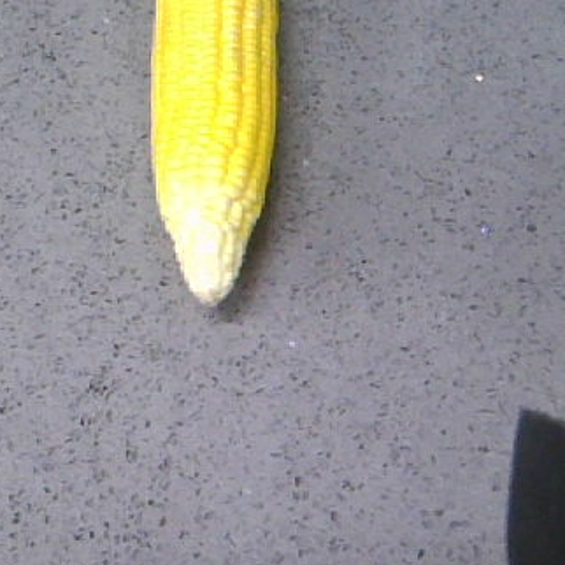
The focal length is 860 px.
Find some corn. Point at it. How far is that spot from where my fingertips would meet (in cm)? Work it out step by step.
Where the fingertips would meet: at (244, 511), depth ≈ 11.7 cm
Corn: at (214, 97), depth ≈ 30.3 cm
Forward = object depth - fingertip depth = 30.3 - 11.7 = 18.6 cm
Right of the fingertips ≈ -0.6 cm
Down from the fingertips ≈ -9.4 cm
Distance = sqrt(forward^2 + right^2 + down^2) = sqrt(18.6^2 + (-0.6)^2 + (-9.4)^2) = 20.8 cm
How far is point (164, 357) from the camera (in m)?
0.293
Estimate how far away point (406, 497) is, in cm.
26.4
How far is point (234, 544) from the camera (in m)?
0.256
